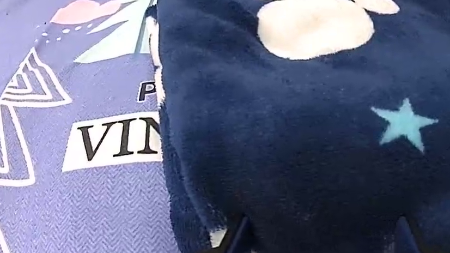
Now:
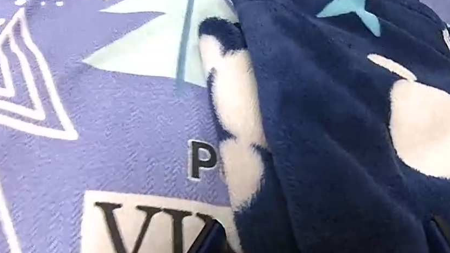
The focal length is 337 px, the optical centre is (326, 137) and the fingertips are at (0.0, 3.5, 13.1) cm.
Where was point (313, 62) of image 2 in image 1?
[189, 7]
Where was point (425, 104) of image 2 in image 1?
[300, 10]
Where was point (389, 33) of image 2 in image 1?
out of view
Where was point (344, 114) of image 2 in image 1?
[204, 29]
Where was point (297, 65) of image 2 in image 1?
[175, 11]
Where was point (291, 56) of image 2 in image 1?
[172, 8]
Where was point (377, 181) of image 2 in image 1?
[230, 64]
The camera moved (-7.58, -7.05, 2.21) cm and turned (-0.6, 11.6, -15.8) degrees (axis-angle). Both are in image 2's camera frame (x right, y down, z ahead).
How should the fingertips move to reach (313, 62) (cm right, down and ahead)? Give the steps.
Match in image 1: (189, 7)
Lens distortion: too large to triangulate
Depth by eye ≈ 13.4 cm
Right of the camera = (x - centre x) · depth / focal length = (313 - 326) · 13.4 / 337 = -0.5 cm
Down from the camera = (y - centre y) · depth / focal length = (62 - 137) · 13.4 / 337 = -3.0 cm
Offset = (right, down, depth) - fingertips = (-0.5, -3.0, 13.4) - (0.0, 3.5, 13.1) = (-0.5, -6.5, 0.3) cm
Is that point where the fingertips would close? no
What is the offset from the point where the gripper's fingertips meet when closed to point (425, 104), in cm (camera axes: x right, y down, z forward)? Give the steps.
Match in image 1: (300, 10)
Lens distortion: small
With the camera's turn undone = (300, 10) rotated by (0.6, -11.6, 15.8) degrees = (268, -9)
Disparity in x = 268 - 425 = -157 px
Pixels from centre = 268 - 326 = -58 px
Depth = (focal length · move right - pixels from centre · move ahead) / disparity = (337 · (-7.58) - (-58) · 2.21) / (-157) = (-2554.46 - (-128.18)) / (-157) = -2426.28 / (-157) = 15.5 cm
Right of the camera ≈ 4.7 cm
Down from the camera ≈ -1.5 cm
Offset = (right, down, depth) - fingertips = (4.7, -1.5, 15.5) - (0.0, 3.5, 13.1) = (4.7, -5.0, 2.4) cm
Is that point where the fingertips would close? no
